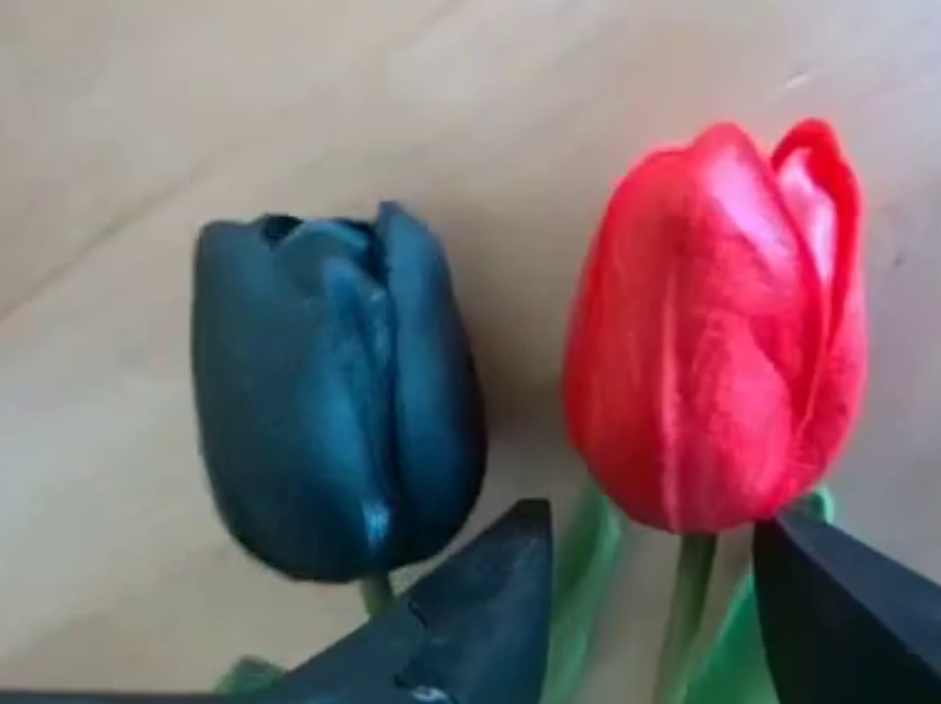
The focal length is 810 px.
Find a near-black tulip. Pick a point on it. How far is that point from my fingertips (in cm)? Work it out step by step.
Where the fingertips would meet: pixel (629, 534), depth ≈ 11.0 cm
Near-black tulip: pixel (334, 371), depth ≈ 8.5 cm
Forward = object depth - fingertip depth = 8.5 - 11.0 = -2.5 cm
Right of the fingertips ≈ -3.3 cm
Down from the fingertips ≈ -2.1 cm
Total distance = sqrt(forward^2 + right^2 + down^2) = sqrt((-2.5)^2 + (-3.3)^2 + (-2.1)^2) = 4.6 cm
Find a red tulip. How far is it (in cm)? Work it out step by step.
Pixel: (715, 356)
Opposite edges: (708, 130), (719, 528)
Apparent size = sqrt((719 - 708)^2 + (528 - 130)^2) = 398 px
True size ≈ 4.1 cm
Distance = focal length * true size / apparent size = 810 * 4.1 / 398 = 8.3 cm
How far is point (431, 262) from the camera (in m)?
0.093
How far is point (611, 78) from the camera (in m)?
0.098
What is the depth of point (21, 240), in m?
0.114
